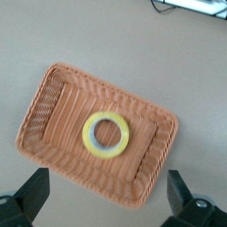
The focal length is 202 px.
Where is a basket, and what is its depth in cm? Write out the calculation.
Location: (42, 113)
Edges: (30, 105), (162, 165)
Size in pixels = √((162 - 30)² + (165 - 105)²) = 145 px
Actual size ≈ 34.7 cm
Depth = focal length × actual size / size in pixels = 202 × 34.7 / 145 = 48.3 cm
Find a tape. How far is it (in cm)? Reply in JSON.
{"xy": [106, 134], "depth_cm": 53.5}
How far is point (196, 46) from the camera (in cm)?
53.0
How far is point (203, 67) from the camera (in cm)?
52.7
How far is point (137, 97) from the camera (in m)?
0.475
